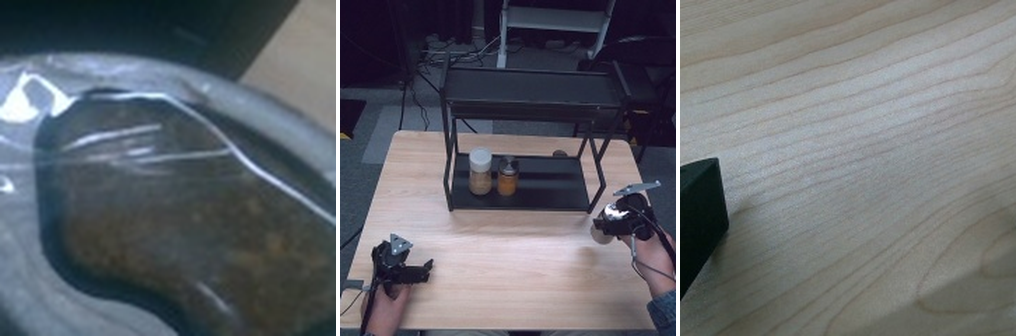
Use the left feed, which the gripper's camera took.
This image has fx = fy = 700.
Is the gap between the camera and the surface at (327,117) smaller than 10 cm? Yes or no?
no
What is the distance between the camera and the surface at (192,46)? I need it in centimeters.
roughly 31.1 cm
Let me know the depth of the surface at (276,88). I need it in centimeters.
roughly 31.9 cm
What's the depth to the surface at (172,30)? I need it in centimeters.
roughly 31.1 cm
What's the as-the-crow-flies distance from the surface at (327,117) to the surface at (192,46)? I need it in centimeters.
roughly 6.2 cm
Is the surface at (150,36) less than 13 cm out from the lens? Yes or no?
no
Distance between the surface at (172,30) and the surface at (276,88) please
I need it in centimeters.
roughly 4.9 cm
